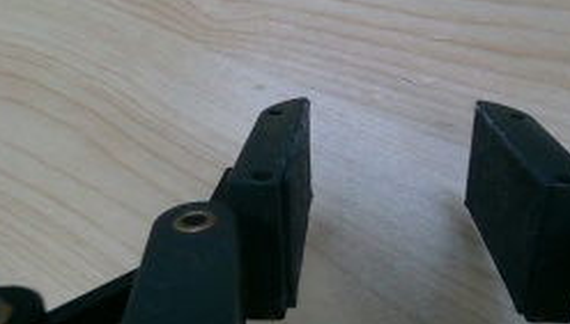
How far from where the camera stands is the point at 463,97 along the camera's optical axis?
0.124 meters

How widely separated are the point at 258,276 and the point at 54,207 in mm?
74

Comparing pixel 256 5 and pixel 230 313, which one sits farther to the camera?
pixel 256 5

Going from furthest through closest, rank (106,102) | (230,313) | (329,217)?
1. (106,102)
2. (329,217)
3. (230,313)

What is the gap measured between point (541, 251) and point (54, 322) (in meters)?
0.065

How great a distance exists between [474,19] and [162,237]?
0.356ft

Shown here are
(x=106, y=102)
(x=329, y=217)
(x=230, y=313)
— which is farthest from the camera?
(x=106, y=102)

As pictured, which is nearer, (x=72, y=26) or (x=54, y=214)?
(x=54, y=214)

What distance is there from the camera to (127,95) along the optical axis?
0.465 ft

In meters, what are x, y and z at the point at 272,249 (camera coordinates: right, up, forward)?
(-0.002, -0.013, 0.075)

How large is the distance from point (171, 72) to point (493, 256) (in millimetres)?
97

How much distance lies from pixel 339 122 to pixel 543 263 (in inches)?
2.59

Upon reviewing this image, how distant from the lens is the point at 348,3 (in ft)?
0.475

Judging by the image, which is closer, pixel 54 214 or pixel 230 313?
pixel 230 313

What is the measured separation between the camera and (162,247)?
0.218 ft

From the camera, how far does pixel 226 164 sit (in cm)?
12.7

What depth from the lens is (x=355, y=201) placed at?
116 millimetres

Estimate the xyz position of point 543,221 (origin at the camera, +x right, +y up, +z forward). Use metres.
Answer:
(0.037, -0.009, 0.068)

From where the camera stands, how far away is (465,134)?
119 millimetres

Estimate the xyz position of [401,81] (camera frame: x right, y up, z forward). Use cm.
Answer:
(3.1, 2.1, 12.9)

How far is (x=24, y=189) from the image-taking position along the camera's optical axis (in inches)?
5.23

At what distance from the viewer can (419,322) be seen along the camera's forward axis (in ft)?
0.334

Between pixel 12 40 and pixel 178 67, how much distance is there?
5.5cm
